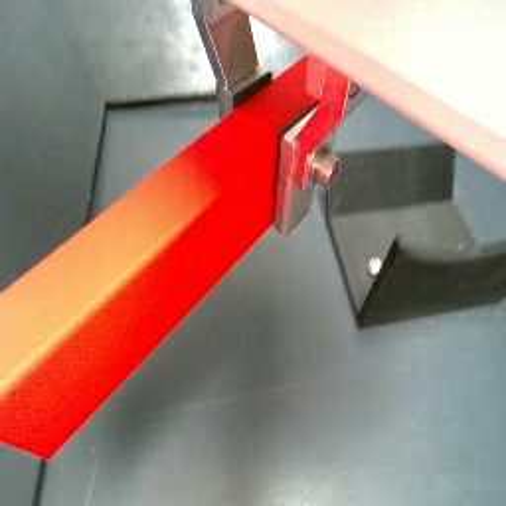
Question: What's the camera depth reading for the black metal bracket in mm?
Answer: 171

